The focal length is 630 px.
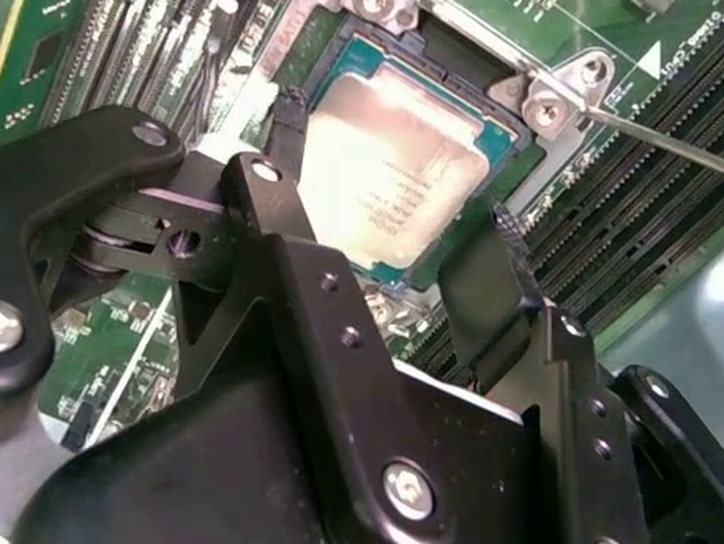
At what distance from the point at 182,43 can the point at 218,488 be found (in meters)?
0.108

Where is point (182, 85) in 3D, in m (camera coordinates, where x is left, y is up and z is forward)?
(0.042, 0.044, 0.142)

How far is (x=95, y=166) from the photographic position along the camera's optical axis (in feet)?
0.287

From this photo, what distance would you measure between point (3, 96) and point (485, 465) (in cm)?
11.1

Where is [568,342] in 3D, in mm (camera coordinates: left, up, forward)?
(-36, -12, 112)

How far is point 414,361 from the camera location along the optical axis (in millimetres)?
193

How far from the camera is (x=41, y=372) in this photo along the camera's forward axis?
0.061 metres

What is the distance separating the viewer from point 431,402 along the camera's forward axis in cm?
8.7

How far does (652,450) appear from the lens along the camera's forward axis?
0.349 feet

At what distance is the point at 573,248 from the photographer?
0.166 metres

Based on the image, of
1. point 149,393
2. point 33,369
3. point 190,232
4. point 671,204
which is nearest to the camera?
point 33,369

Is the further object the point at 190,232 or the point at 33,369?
the point at 190,232

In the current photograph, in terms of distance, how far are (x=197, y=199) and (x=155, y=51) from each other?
56mm

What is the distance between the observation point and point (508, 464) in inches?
3.33

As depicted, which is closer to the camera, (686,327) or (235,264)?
(235,264)

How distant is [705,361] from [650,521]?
7.5cm

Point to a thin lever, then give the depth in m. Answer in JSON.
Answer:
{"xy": [718, 166], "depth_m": 0.104}

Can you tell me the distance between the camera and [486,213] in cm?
16.3
